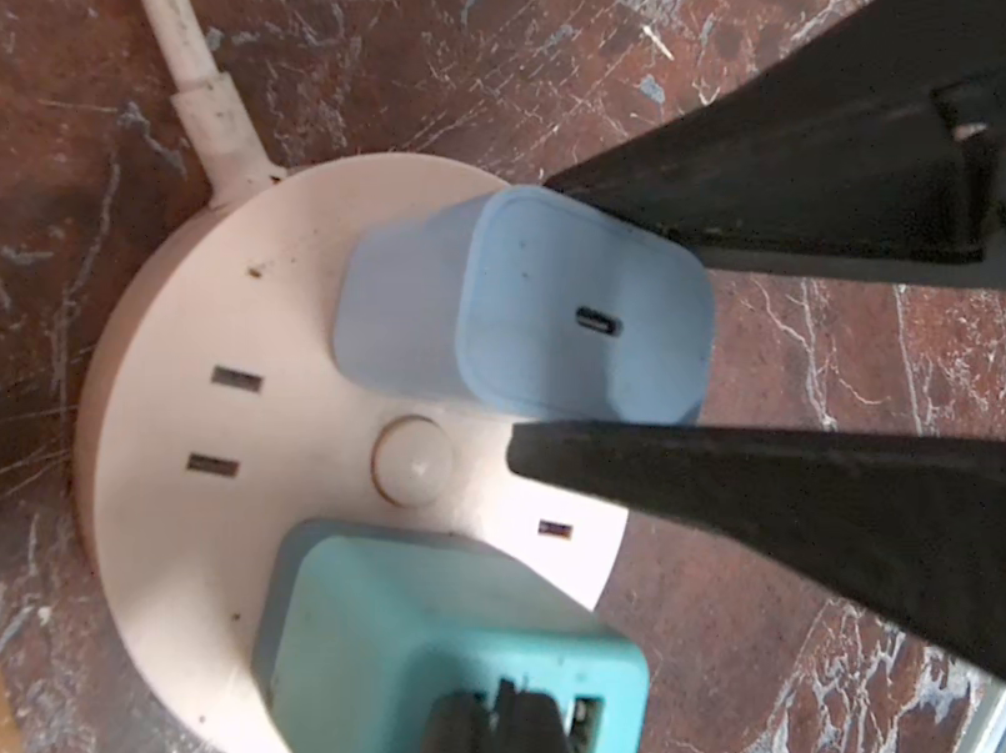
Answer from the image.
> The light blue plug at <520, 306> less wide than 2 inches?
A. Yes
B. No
A
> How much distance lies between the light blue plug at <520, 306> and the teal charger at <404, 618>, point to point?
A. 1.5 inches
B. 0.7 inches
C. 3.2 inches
A
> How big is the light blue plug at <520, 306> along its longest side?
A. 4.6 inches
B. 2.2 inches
B
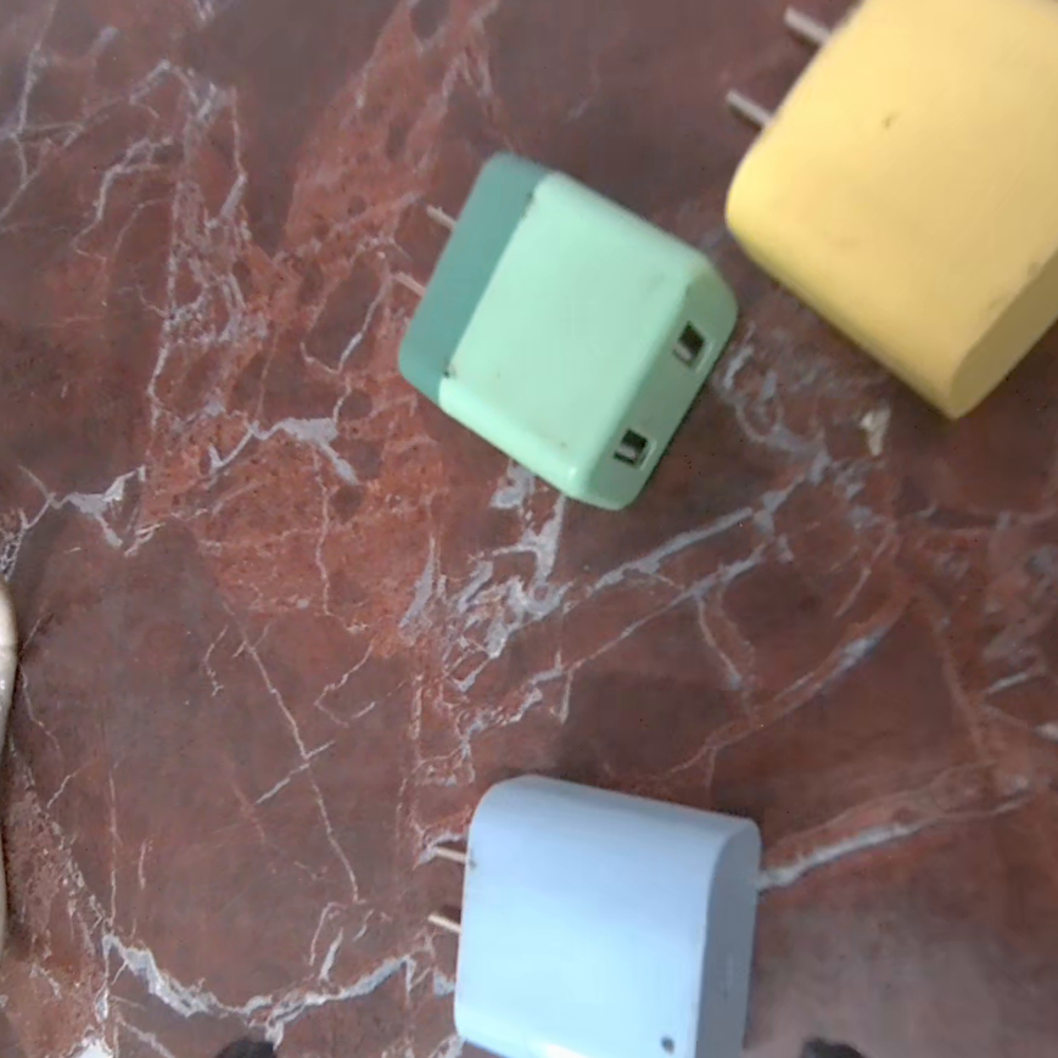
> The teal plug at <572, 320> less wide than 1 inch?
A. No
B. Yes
A
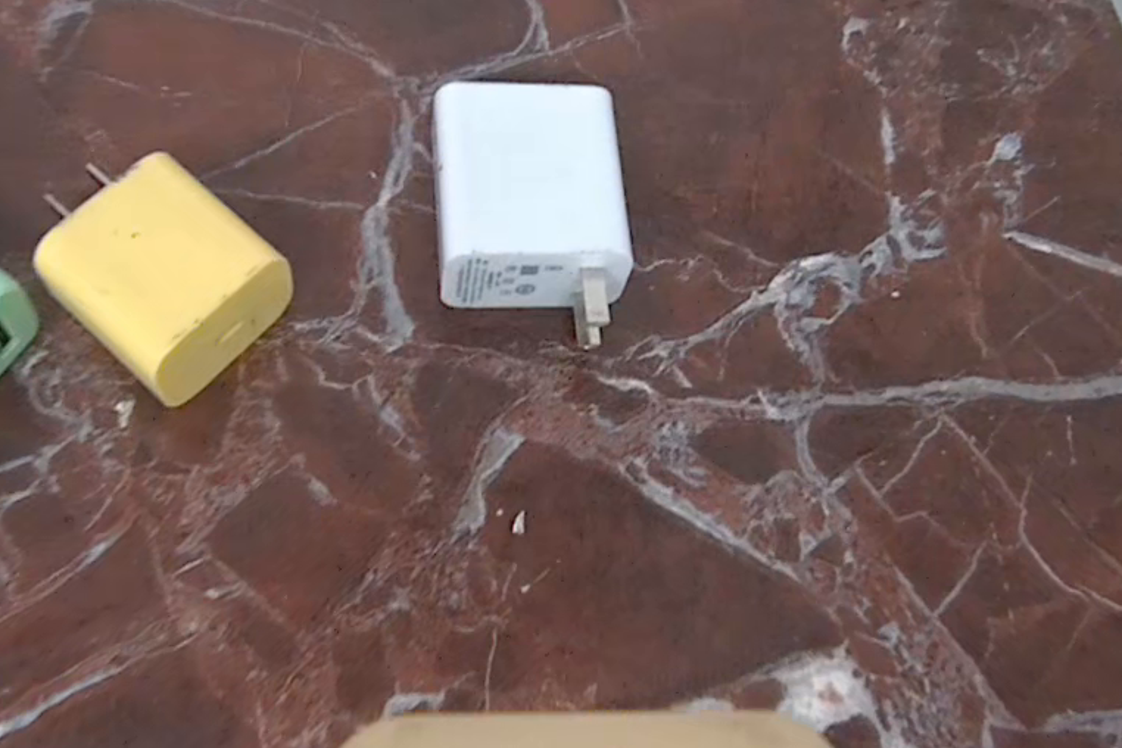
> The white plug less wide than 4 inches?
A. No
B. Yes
B
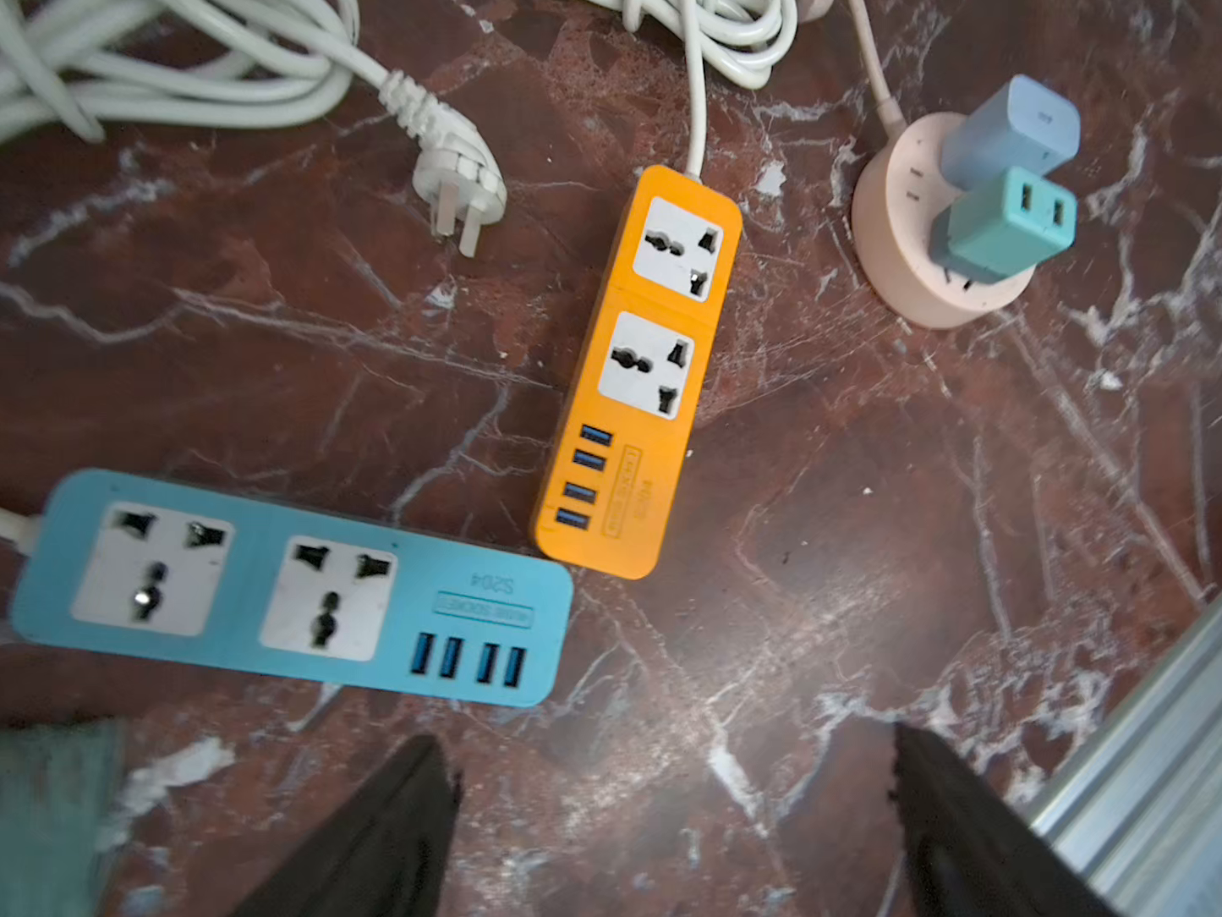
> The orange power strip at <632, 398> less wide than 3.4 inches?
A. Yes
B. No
A
